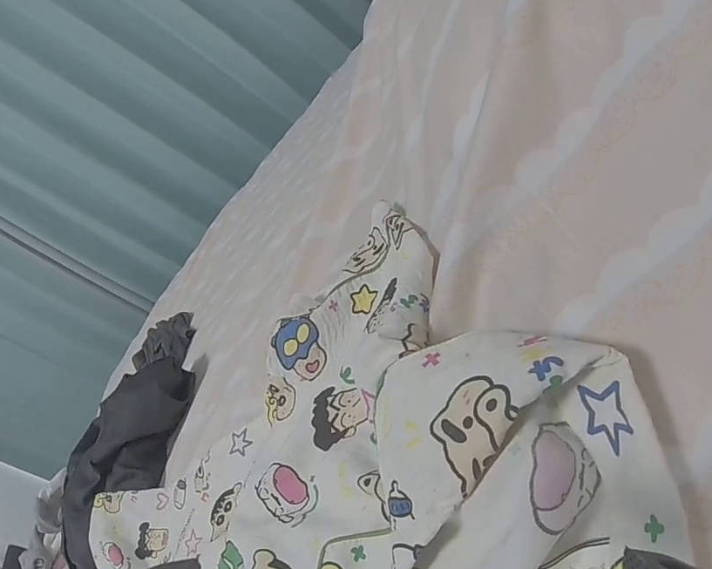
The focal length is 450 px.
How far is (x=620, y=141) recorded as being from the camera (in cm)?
18.8

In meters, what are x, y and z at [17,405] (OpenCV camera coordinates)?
(-1.762, 0.569, 1.985)

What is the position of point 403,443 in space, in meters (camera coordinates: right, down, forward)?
(0.020, 0.068, 0.183)

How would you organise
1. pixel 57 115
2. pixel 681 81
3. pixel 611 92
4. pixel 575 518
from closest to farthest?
pixel 575 518 → pixel 681 81 → pixel 611 92 → pixel 57 115

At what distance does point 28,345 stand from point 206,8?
1.597 metres

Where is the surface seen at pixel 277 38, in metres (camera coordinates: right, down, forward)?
(-0.250, -0.762, 1.325)

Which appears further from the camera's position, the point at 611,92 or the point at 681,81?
the point at 611,92

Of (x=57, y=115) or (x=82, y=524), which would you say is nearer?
(x=82, y=524)

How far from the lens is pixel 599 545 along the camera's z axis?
122 mm

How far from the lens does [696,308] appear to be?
14.0 centimetres

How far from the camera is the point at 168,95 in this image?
1367 millimetres

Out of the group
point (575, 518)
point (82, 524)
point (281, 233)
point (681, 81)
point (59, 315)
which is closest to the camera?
point (575, 518)

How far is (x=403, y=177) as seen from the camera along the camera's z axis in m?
0.357

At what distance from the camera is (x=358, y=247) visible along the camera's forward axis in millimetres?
395

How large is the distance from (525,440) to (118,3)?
5.190 feet

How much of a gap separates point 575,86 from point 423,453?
0.195 meters

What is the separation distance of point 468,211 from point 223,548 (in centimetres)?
29.9

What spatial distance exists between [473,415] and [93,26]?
159.1 cm

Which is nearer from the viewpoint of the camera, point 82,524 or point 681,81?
point 681,81

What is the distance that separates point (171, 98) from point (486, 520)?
1.542 meters

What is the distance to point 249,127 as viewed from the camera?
1465mm

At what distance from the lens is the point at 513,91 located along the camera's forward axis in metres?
0.222

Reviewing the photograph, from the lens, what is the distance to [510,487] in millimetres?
153
